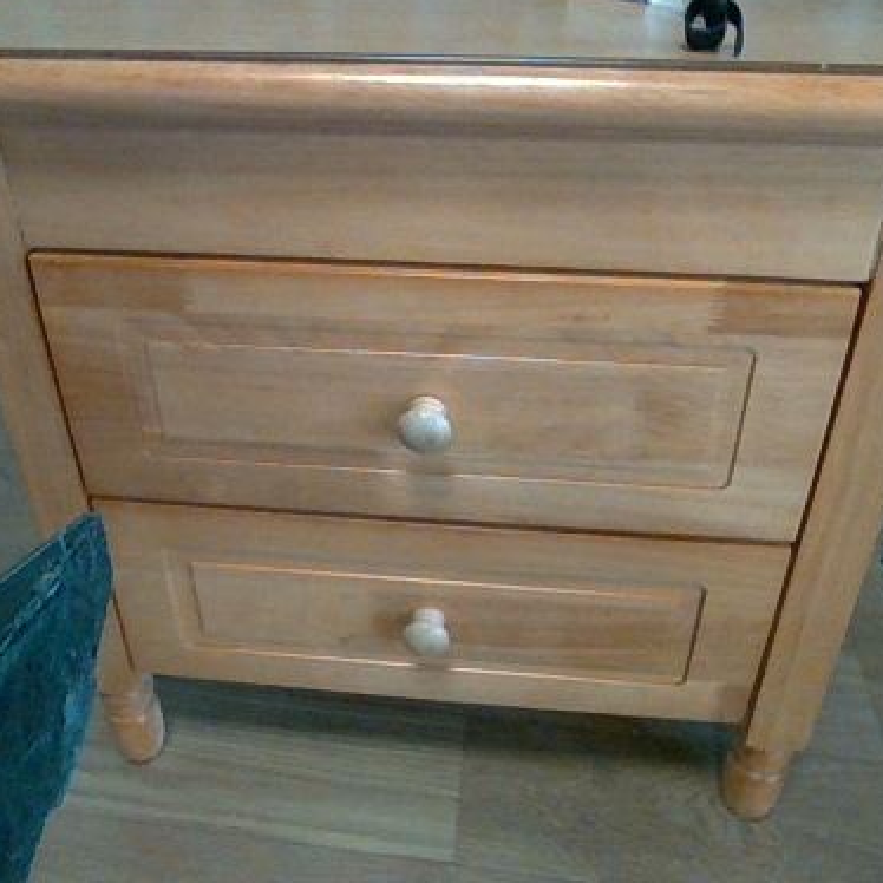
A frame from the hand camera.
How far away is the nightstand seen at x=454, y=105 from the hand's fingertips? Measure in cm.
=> Around 28.7 centimeters, I'd say.
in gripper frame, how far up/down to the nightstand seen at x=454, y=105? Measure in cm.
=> Go 3.8 centimeters down.
